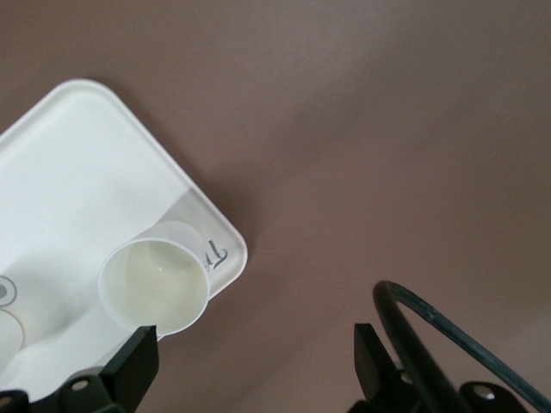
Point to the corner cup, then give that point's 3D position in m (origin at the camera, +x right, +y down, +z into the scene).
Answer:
(155, 288), at (-0.104, 0.069, 0.283)

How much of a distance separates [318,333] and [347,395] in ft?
0.301

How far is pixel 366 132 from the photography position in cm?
31.1

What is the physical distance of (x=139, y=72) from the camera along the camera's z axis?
0.276m

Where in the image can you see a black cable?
[455, 333]

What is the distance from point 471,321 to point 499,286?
0.051 meters

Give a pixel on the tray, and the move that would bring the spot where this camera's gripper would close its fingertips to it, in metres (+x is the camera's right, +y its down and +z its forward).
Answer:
[77, 171], offset (-0.161, -0.091, 0.121)

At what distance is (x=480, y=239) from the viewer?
0.354 m

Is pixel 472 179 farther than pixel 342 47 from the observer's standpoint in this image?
Yes

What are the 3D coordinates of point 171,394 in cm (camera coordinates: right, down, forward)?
(-11.1, 19.7, 34.8)

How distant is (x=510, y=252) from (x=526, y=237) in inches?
0.92

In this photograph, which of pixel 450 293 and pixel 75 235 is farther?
pixel 450 293

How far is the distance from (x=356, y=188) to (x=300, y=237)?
7.2 cm

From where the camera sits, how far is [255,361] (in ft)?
1.158

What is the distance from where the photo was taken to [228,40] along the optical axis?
27.9 centimetres

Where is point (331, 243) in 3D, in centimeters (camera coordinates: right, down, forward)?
(5.4, 3.6, 33.3)

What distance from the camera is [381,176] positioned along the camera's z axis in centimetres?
32.4

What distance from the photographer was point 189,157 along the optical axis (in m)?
0.297

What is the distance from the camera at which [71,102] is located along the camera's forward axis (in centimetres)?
27.0

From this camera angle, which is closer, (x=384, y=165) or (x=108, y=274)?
(x=108, y=274)
